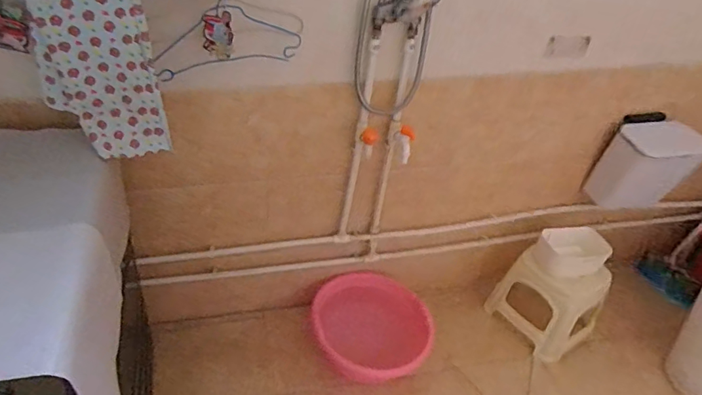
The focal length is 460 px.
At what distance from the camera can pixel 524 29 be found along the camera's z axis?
126.7cm

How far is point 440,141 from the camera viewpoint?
4.505 feet

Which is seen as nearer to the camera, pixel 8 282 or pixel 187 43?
pixel 8 282

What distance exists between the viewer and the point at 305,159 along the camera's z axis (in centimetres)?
129.9

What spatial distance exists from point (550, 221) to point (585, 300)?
27.4 cm

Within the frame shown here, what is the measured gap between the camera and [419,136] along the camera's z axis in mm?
1325

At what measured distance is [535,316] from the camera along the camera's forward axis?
1609 millimetres

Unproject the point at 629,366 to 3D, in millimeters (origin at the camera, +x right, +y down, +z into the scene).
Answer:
(863, 531, 1634)

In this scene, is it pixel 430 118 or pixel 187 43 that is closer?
pixel 187 43

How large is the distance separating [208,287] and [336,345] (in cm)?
45.0

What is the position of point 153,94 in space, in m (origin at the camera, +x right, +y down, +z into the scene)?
(-0.412, -0.214, 0.889)

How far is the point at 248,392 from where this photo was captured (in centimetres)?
136.2

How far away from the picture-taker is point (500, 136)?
1465mm

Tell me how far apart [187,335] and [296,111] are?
814 millimetres

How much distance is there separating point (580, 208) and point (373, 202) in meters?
0.739

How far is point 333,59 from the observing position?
1110 mm

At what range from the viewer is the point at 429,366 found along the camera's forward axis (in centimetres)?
153.8

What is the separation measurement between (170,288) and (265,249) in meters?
0.319

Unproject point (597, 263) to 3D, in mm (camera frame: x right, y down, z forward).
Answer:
(723, 194, 1515)

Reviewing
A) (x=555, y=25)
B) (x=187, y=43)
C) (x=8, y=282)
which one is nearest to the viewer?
(x=8, y=282)

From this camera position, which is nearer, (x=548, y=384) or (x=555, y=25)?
(x=555, y=25)

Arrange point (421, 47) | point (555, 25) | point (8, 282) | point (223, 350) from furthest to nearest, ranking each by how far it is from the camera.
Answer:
point (223, 350) → point (555, 25) → point (421, 47) → point (8, 282)

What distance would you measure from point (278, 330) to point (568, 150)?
110.7 cm
